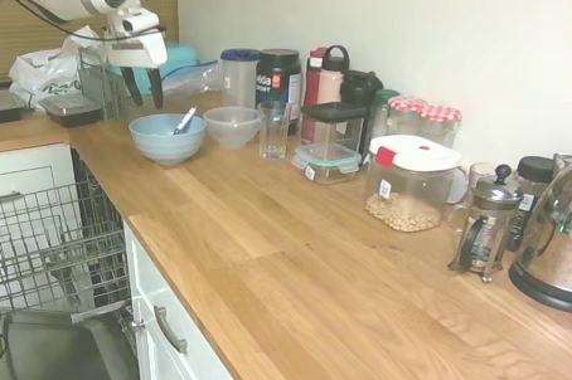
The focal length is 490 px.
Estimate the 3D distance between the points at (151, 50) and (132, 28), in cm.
5.9
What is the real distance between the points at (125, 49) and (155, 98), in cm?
12.7
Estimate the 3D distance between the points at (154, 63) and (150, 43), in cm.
4.2
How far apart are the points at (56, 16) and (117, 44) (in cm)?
16.7
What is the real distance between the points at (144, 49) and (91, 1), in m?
0.148
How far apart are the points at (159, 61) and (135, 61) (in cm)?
8.0
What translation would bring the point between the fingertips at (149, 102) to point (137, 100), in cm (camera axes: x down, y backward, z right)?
-1.2, -2.2, -3.1
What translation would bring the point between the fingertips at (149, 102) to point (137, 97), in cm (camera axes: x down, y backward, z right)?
-1.8, -2.0, -3.1
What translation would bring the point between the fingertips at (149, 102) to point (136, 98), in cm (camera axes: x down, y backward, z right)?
-1.4, -1.9, -3.4
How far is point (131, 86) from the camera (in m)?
1.183
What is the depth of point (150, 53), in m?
1.041
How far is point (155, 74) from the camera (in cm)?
110.2
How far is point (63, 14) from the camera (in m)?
0.987
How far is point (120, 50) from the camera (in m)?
1.130
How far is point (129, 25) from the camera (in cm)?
103.1
